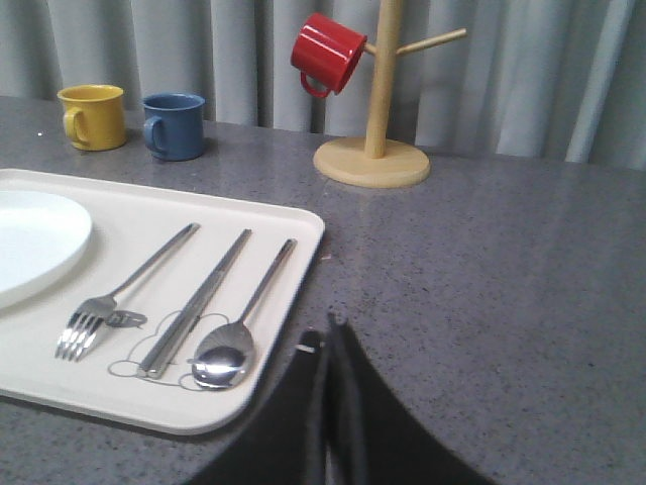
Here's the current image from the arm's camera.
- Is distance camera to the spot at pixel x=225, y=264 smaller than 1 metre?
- Yes.
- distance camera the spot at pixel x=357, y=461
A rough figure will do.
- Maybe 0.07 metres.
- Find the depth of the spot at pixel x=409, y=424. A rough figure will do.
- 0.08 metres or so.
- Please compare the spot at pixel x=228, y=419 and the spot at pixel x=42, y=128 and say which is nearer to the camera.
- It looks like the spot at pixel x=228, y=419 is nearer.
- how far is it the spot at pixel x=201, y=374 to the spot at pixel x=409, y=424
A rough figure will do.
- Looks like 0.26 metres.
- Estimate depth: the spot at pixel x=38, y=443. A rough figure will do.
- Depth: 0.27 metres.
